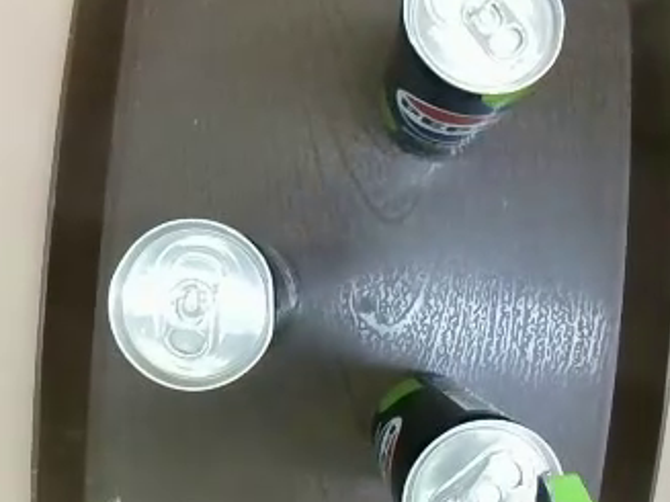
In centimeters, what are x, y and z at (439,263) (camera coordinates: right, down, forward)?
(4.8, 0.5, 33.6)

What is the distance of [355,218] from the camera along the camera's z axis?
1.104 feet

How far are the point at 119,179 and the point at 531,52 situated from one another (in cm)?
20.0

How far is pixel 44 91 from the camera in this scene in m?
0.339

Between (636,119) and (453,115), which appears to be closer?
(453,115)

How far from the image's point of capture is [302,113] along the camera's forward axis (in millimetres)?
338

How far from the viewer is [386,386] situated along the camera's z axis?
0.334 metres

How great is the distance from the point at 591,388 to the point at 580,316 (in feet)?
0.115

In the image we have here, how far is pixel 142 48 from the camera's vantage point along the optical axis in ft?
1.110

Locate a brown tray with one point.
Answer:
(230, 91)

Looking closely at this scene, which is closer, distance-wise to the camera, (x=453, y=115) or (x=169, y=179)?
(x=453, y=115)

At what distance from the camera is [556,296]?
337 mm

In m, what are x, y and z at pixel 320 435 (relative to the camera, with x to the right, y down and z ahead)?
(-0.006, 0.085, 0.334)

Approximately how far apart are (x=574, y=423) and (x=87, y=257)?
24.3cm

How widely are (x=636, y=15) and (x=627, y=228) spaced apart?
0.108 metres

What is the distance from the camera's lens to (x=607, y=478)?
0.334m

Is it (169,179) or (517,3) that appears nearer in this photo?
(517,3)

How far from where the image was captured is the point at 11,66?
1.112ft
